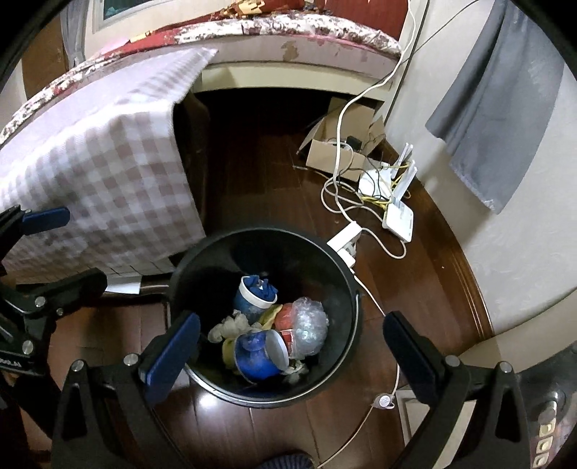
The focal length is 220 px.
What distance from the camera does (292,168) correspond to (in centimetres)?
77.0

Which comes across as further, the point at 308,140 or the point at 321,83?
the point at 308,140

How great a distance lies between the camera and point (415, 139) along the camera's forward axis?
26.88 inches

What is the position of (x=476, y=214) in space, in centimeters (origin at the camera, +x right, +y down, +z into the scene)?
(56.1, -10.3, 48.7)

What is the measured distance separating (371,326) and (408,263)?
0.24 metres

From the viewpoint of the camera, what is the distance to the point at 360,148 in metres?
0.83

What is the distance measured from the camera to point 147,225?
8.96 inches

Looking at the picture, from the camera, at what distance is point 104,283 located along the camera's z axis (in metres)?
0.09

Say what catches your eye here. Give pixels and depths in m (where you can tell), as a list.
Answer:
- round black trash bin (346,284): 0.281 m
- upright blue-and-white cup (250,297): 0.359 m
- cardboard box (324,156): 0.712 m
- crumpled clear plastic wrap (308,324)
- bed (252,28)
- pink checked cloth (101,169)

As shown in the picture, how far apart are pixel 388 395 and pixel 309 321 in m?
0.30

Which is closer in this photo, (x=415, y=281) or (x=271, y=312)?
(x=271, y=312)

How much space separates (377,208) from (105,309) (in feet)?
2.87

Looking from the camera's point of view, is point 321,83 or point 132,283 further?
point 321,83

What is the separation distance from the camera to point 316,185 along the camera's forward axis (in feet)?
2.40

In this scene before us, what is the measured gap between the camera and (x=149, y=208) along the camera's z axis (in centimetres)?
20.9

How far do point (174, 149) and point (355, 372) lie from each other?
1.688 ft

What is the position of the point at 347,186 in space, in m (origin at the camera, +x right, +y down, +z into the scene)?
(0.199, -0.219, 0.739)

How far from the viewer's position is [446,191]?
0.60 meters
